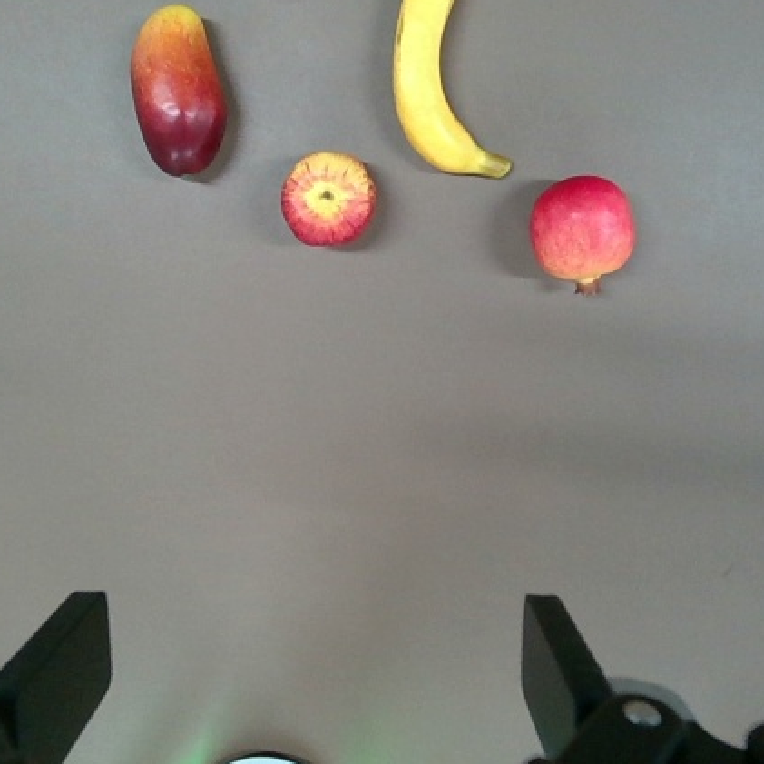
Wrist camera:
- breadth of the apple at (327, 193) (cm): 7
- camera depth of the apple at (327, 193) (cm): 51
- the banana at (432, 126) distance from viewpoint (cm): 52
